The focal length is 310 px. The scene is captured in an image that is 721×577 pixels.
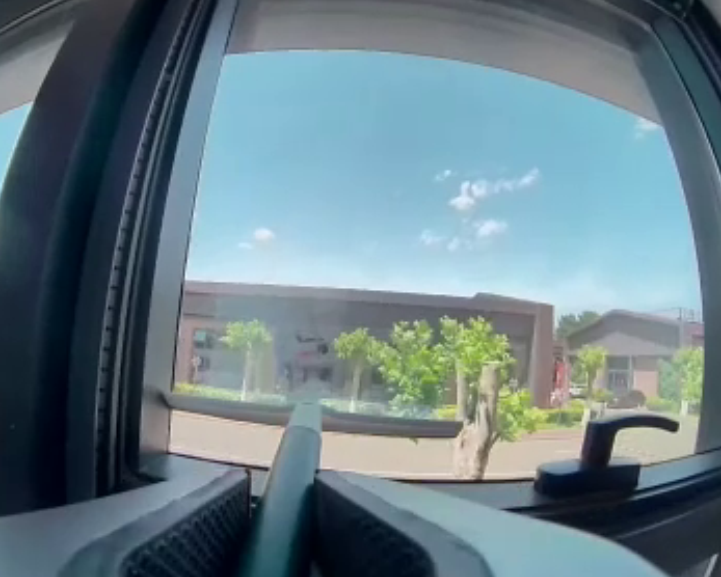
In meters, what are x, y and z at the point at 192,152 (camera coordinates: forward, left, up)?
(0.252, 0.149, 0.131)

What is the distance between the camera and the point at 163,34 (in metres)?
0.21

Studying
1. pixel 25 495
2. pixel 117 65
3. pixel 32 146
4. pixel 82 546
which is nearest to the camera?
pixel 82 546

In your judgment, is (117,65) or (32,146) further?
(117,65)

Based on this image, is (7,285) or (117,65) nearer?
(7,285)

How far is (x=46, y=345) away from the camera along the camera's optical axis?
0.14 meters

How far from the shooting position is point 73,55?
0.17m

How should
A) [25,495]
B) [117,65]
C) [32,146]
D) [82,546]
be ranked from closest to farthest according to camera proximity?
1. [82,546]
2. [25,495]
3. [32,146]
4. [117,65]

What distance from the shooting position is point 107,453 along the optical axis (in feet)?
0.51

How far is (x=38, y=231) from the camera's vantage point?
0.475 feet

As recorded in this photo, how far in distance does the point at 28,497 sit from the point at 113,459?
7.1 cm

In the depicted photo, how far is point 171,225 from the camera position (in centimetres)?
22.6

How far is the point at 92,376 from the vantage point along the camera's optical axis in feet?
0.51

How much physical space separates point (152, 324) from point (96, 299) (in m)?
0.05

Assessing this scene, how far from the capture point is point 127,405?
17.9 centimetres

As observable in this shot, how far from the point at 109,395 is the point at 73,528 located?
17.0 centimetres

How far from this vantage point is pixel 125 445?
0.568 feet

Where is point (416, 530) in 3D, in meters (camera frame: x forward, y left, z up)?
(0.066, -0.017, -0.058)

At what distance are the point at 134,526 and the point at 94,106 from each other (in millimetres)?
281

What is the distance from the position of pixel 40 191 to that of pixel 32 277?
66 mm

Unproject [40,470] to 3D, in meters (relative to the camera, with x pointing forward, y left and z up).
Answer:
(0.120, 0.209, -0.123)

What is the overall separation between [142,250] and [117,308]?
5.0cm

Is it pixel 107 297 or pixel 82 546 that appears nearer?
pixel 82 546
